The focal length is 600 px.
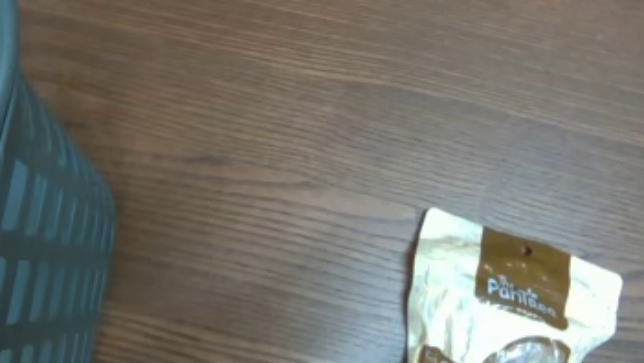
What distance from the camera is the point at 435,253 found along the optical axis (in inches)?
16.40

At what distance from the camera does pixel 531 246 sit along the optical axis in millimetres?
432

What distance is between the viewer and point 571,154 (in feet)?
1.492

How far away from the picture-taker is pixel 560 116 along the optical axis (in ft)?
1.511

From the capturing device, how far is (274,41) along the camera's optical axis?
0.465 meters

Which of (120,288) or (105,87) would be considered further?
(105,87)

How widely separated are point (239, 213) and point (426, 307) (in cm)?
15.0

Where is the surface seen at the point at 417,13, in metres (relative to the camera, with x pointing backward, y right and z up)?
(-0.473, 0.075, 0.130)

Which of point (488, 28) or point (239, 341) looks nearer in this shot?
point (239, 341)

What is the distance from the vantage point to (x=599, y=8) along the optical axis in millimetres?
479

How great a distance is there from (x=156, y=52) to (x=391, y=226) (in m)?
0.220

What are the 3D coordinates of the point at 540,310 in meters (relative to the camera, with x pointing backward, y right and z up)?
(-0.402, 0.150, -0.089)

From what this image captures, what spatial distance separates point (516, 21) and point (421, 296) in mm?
231

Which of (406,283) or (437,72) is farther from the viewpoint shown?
(437,72)

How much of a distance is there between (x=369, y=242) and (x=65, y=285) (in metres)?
0.211

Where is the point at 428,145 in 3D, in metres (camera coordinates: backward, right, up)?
(-0.453, 0.080, 0.026)

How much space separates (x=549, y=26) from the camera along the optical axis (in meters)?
0.475

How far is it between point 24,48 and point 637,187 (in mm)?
476

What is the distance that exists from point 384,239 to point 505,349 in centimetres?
11.4

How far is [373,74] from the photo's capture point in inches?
18.21

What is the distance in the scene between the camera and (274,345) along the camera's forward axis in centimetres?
41.9
